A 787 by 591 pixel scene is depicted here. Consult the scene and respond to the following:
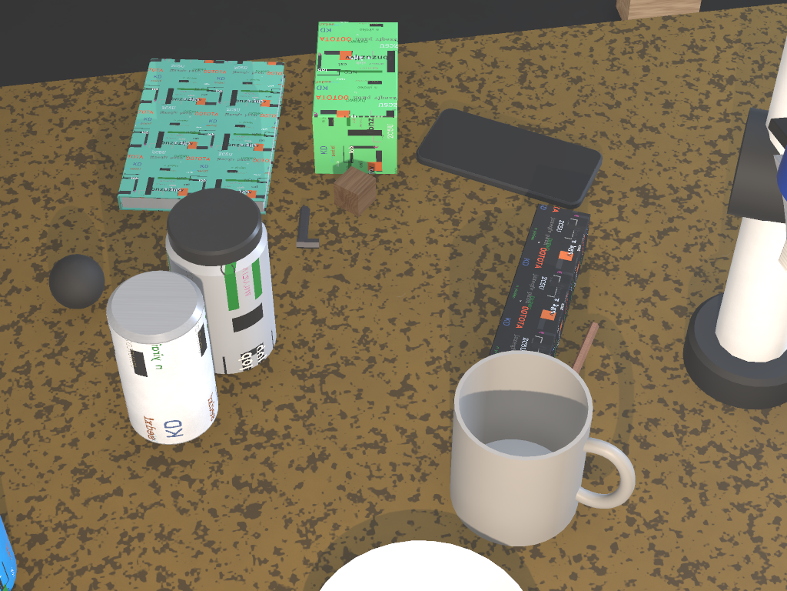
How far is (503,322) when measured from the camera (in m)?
1.11

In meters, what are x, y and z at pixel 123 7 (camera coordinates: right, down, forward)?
(-0.527, -0.561, 2.905)

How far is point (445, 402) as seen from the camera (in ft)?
3.64

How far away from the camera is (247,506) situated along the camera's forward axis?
3.435 ft

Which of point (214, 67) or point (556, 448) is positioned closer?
point (556, 448)

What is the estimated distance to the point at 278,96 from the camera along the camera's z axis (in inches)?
51.74

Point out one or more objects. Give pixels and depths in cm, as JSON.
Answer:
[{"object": "hex key", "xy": [304, 231], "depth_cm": 121.6}, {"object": "box", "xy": [543, 282], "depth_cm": 113.3}]

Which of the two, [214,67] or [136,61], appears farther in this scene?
[136,61]

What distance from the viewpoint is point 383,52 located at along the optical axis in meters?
1.28

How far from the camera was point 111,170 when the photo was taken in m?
1.27

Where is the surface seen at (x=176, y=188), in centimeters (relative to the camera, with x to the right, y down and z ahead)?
(-18.0, -8.8, 123.7)

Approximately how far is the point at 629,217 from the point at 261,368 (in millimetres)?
337

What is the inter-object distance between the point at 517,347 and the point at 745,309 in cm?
16.4

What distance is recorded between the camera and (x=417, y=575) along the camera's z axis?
99.7 centimetres

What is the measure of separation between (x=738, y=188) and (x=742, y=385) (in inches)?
7.10

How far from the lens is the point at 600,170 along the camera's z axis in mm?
1274

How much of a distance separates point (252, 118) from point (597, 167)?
0.986 feet

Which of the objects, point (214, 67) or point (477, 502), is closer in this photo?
point (477, 502)
